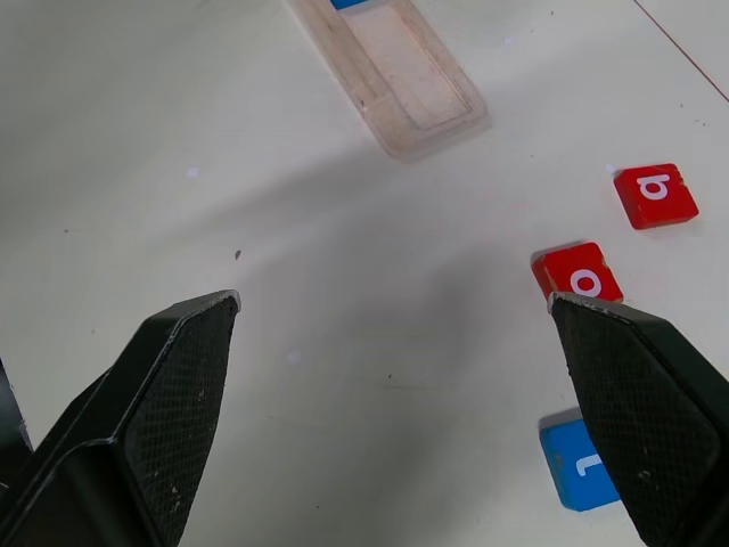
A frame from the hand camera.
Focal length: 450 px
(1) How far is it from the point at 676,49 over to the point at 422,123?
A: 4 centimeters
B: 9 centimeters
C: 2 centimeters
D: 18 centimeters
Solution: D
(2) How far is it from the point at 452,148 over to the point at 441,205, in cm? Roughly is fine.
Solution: 4 centimeters
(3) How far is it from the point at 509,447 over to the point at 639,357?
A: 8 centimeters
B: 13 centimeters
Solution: B
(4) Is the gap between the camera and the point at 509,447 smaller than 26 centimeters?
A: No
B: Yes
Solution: B
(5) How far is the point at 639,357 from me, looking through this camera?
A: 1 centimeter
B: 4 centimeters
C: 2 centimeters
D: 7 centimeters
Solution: D
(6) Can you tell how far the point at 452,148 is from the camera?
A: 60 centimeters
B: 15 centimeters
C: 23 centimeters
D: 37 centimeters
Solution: C
